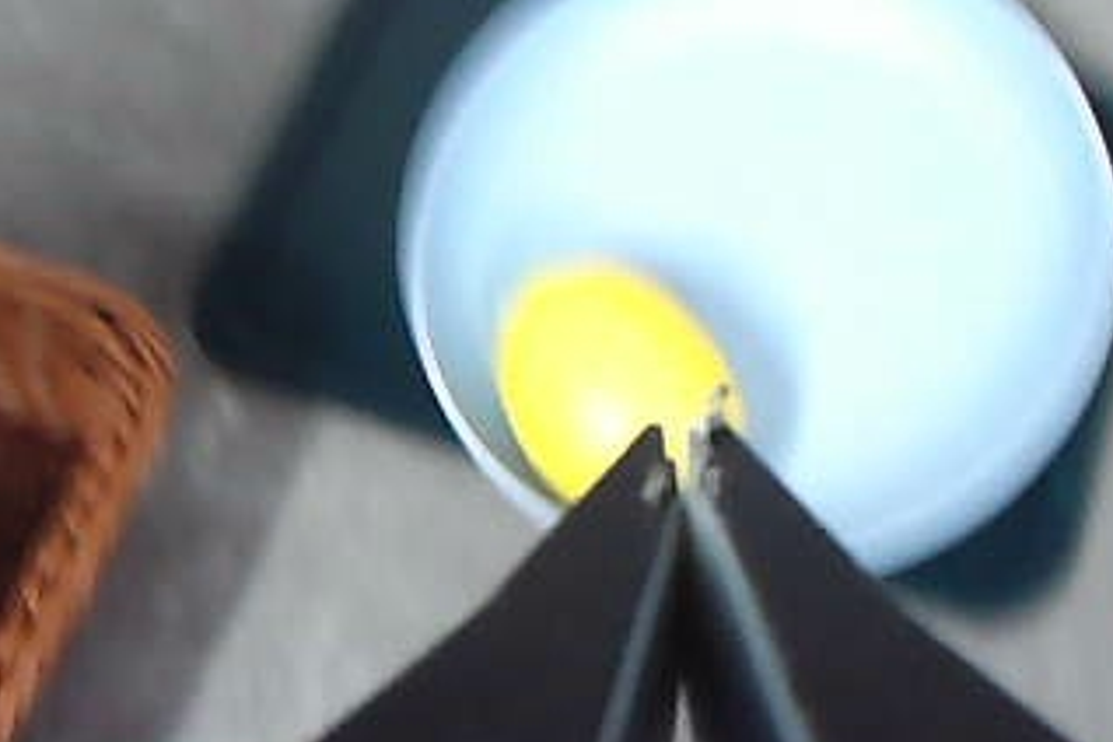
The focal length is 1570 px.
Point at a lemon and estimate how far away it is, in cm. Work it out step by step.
Position in the image: (600, 362)
Edge pixels: (504, 410), (703, 322)
Apparent size = √((703 - 504)² + (410 - 322)²) = 218 px
True size ≈ 5.6 cm
Distance = focal length × true size / apparent size = 1570 × 5.6 / 218 = 40.3 cm
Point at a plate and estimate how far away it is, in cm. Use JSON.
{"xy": [869, 166], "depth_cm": 46.3}
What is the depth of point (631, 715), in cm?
9.3
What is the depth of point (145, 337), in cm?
41.2
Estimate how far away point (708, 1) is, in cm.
47.9
